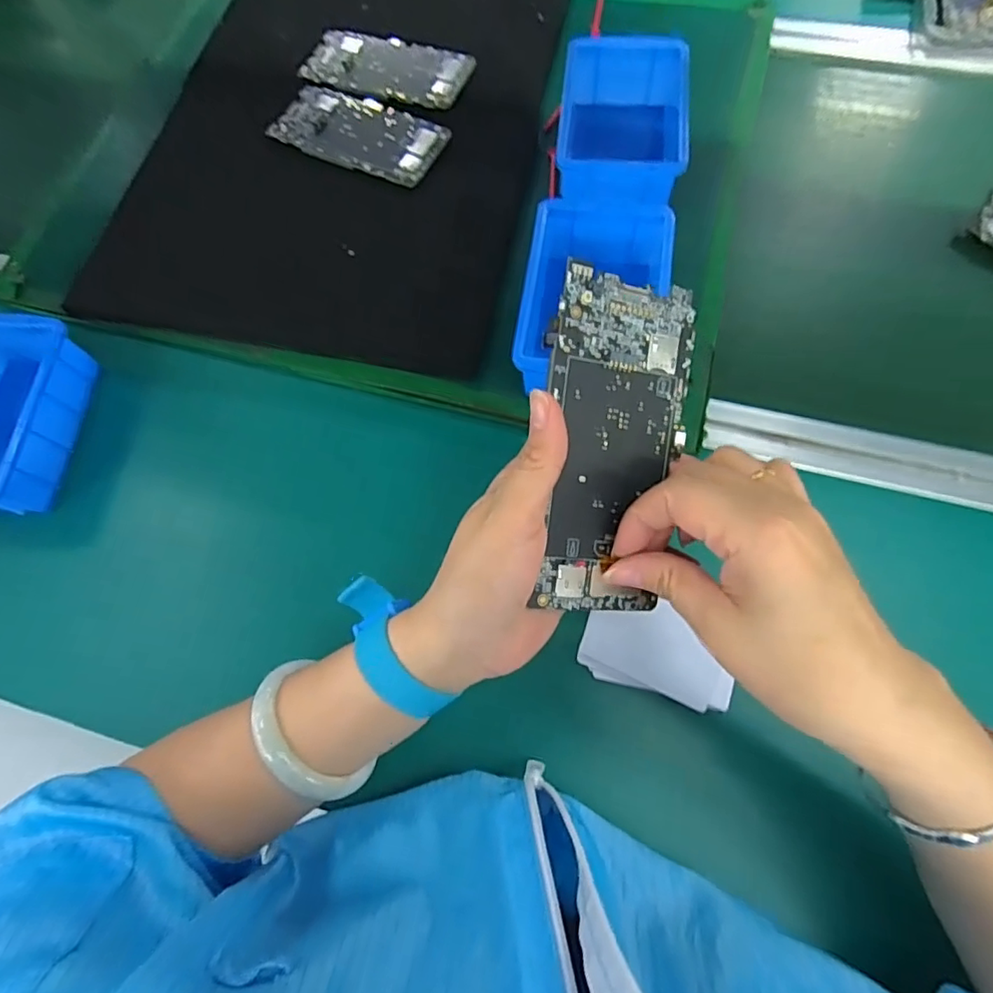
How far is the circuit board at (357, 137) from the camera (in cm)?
50.2
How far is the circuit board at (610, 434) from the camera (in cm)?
26.3
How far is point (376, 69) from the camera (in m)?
0.519
